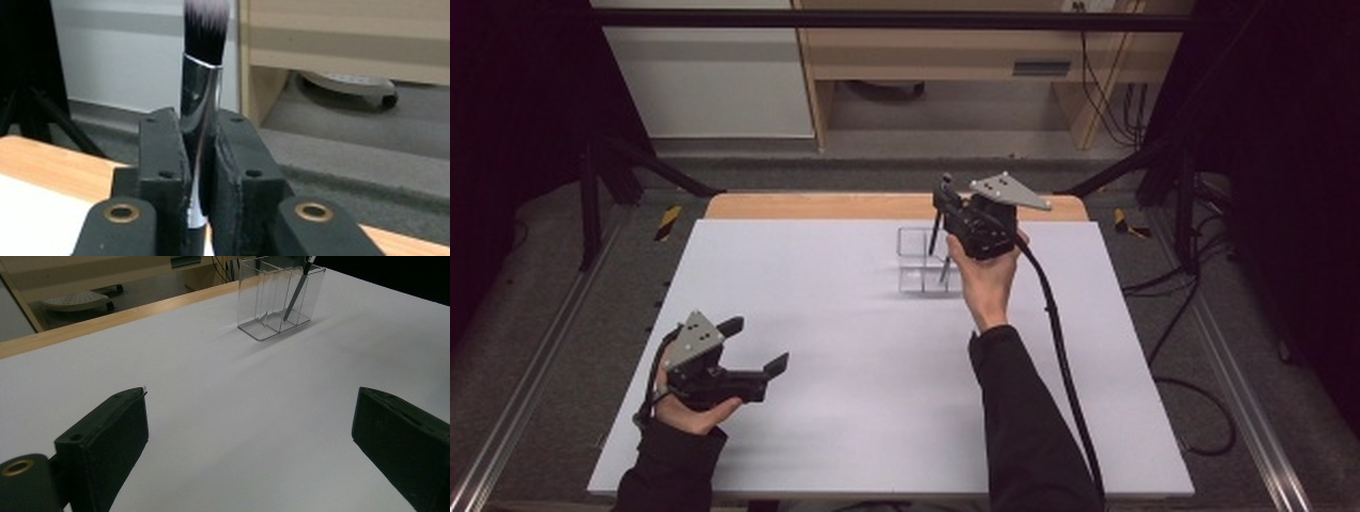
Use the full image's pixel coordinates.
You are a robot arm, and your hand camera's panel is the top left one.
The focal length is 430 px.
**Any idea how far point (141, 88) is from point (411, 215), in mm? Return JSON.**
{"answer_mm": 996}

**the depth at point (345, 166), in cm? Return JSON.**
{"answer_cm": 154.7}

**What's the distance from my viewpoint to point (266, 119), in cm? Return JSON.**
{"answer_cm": 182.2}

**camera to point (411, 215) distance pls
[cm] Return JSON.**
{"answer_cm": 134.7}

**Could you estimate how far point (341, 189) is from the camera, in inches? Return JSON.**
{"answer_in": 56.7}

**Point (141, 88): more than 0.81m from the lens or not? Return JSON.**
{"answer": true}

